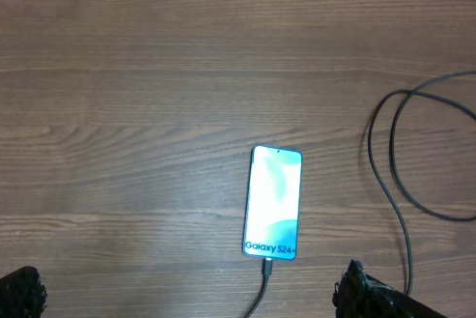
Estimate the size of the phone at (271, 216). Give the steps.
True size ≈ 15.7 cm
Opposite edges: (269, 258), (276, 148)
Size in the image = √((276 − 269)² + (258 − 148)²) = 110 px
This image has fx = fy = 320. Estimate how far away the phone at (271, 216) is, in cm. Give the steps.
Distance = focal length × true size / size in the image = 320 × 15.7 / 110 = 45.7 cm
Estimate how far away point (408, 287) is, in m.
0.449
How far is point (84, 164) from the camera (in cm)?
43.5
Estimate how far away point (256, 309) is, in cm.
42.3
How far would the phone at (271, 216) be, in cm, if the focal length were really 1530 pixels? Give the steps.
Distance = focal length × true size / size in the image = 1530 × 15.7 / 110 = 218.4 cm
